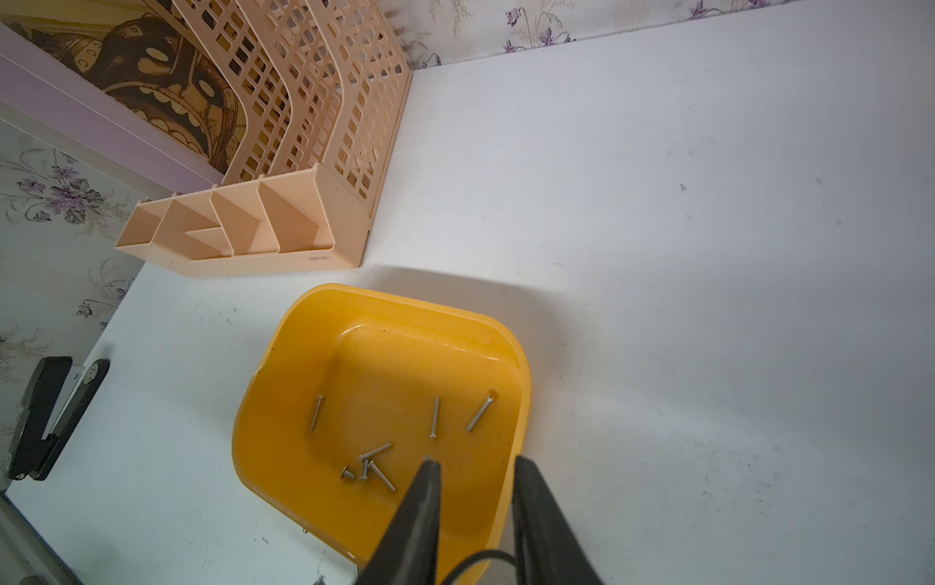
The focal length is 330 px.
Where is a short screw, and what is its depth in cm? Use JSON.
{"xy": [488, 400], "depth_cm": 27.4}
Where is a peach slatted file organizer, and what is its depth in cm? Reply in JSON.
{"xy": [309, 62], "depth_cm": 43.1}
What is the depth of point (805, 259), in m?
0.243
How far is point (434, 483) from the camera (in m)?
0.084
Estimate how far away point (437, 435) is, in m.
0.281
